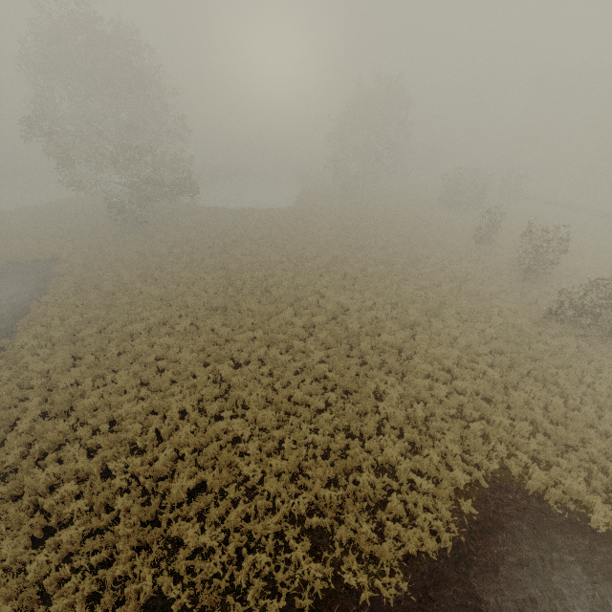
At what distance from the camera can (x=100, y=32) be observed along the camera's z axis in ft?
78.3

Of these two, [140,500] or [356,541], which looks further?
[140,500]

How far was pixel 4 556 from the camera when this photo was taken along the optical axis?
774 centimetres

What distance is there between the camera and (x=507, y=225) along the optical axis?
103 feet

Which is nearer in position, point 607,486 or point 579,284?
point 607,486

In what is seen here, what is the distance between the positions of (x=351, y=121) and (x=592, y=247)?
93.6ft

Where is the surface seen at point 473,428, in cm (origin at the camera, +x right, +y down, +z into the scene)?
(585, 429, 1067)

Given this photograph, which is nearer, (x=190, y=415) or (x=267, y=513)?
(x=267, y=513)

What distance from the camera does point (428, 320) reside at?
1705 cm

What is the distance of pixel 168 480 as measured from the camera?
9.50 meters

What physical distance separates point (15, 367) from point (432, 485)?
1757 centimetres

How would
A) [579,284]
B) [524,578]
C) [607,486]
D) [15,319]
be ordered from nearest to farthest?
1. [524,578]
2. [607,486]
3. [15,319]
4. [579,284]

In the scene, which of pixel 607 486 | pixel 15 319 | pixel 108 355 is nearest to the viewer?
pixel 607 486

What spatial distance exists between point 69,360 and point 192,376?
19.3ft

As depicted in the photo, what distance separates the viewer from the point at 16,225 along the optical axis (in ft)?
110

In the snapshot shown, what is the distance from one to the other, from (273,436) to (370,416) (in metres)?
3.67

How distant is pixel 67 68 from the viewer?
2628 centimetres

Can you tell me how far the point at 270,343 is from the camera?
14.8 meters

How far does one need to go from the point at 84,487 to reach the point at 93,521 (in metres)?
1.42

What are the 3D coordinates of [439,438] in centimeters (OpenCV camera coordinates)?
(466, 462, 1068)

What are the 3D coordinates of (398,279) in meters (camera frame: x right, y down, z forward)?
(6.32, -1.80, 20.97)
